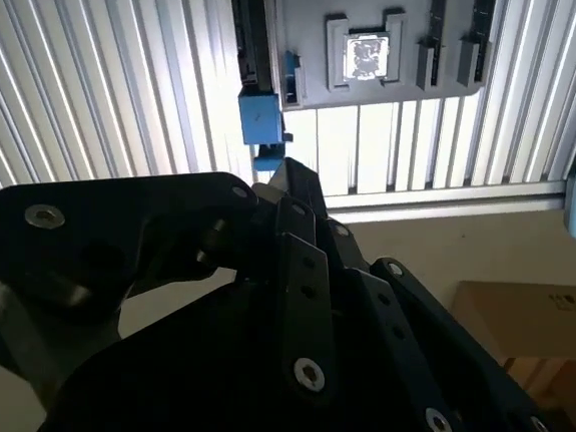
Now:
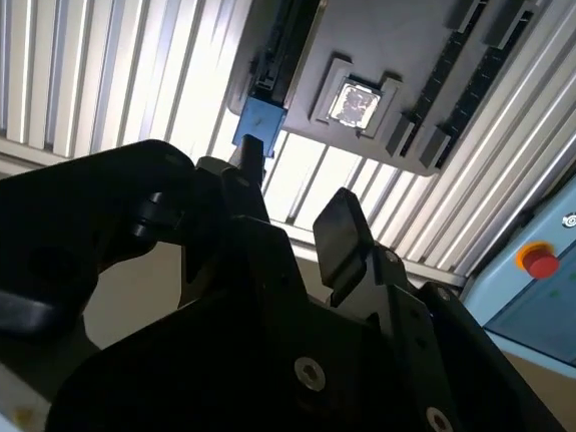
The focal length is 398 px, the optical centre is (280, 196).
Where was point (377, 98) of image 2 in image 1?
[385, 40]
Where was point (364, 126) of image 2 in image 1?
[384, 73]
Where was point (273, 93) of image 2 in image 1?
[260, 85]
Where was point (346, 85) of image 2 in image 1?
[349, 42]
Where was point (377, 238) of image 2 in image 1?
[446, 175]
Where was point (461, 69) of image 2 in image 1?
out of view
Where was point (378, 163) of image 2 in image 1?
[416, 102]
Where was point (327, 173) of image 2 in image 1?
[369, 131]
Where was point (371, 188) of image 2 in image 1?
[419, 128]
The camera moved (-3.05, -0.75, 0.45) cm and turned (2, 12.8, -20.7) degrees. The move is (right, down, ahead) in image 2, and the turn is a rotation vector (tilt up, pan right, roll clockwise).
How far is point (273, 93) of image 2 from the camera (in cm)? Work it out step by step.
Match in image 1: (260, 85)
Lens distortion: small
With the camera's turn undone = (260, 85) rotated by (-2, -12.8, 20.7) degrees = (210, 81)
Disparity in x = 210 - 273 = -63 px
Pixels from centre = 210 - 280 = -70 px
Depth = (focal length * move right - pixels from centre * move ahead) / disparity = (398 * (-3.05) - (-70) * 0.45) / (-63) = (-1213.9 - (-31.5)) / (-63) = -1182.4 / (-63) = 18.8 cm
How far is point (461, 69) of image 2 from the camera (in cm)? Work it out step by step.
Match in image 1: out of view, so can't triangulate
Depth ~ 32.5 cm
